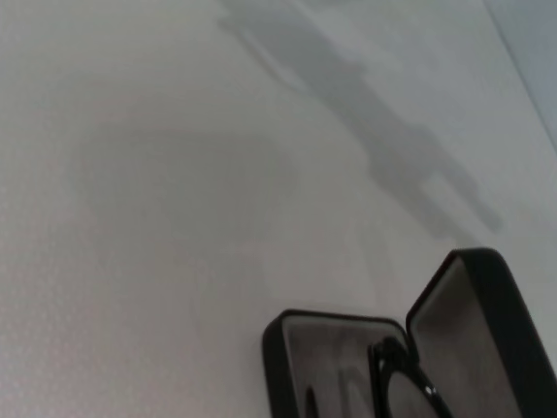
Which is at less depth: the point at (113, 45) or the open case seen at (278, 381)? The open case seen at (278, 381)
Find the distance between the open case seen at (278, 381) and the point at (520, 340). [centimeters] Approx. 7.9 cm
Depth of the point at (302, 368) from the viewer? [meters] Approx. 0.205 m
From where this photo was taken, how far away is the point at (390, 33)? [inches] Approx. 16.1 in
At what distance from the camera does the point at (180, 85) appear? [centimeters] Approx. 26.6 cm
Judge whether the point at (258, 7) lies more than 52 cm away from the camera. No
